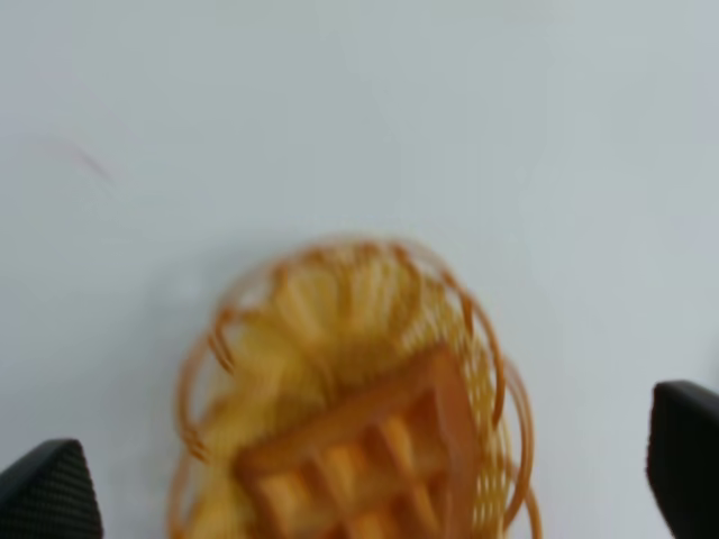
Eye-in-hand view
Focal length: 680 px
1. How far away from the viewer does the surface at (591, 237) sit? (Unit: inches) Digits only.
11.1
2. i need the depth for the surface at (84, 243)
(Unit: inches) Digits only.
10.4
3. What's the distance to the surface at (572, 361) from the camera position? (Unit: inches) Digits only.
10.8
4. Of the surface at (38, 358) and the surface at (660, 26), which one is farther from the camera?
surface at (660, 26)
5. How far into the scene is the surface at (230, 71), counting from the camera? (Unit: inches) Digits only.
11.0
6. The surface at (80, 377) — depth? (Unit: inches) Digits only.
10.1
